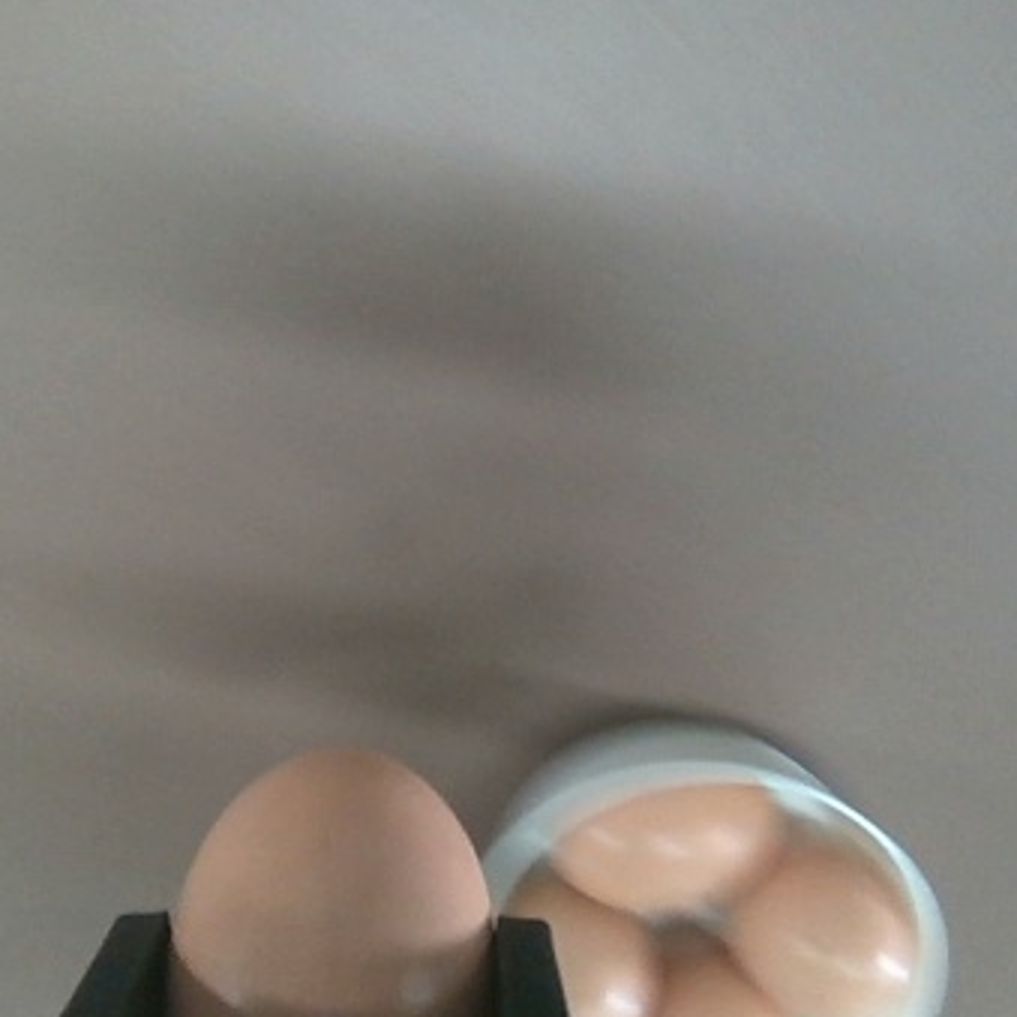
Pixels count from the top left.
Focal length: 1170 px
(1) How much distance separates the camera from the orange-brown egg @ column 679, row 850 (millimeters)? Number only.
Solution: 288
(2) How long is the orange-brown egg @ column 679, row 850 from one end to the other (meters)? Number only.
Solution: 0.058
